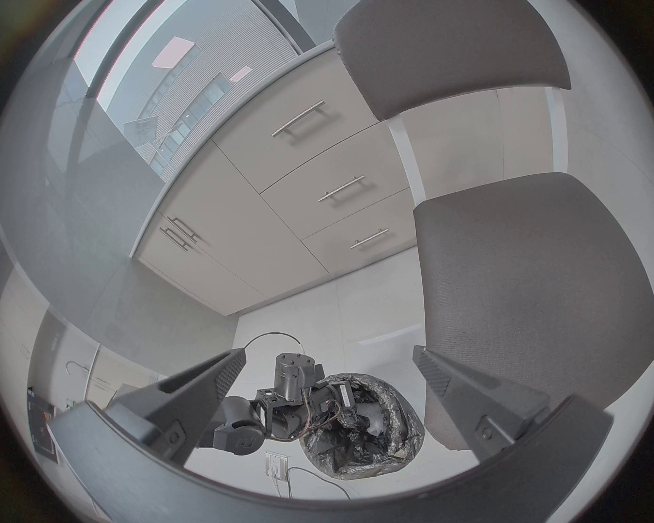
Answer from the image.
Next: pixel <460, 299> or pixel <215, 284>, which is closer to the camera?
Pixel <460, 299>.
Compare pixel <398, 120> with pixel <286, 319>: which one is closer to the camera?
Pixel <398, 120>.
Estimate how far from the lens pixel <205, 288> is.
About 32.8 inches.
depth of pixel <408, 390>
About 17.6 inches.
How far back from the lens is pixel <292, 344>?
About 31.1 inches.
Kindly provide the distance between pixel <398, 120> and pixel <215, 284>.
About 37.9 inches.
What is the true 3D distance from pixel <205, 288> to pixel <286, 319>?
About 18.9 inches.
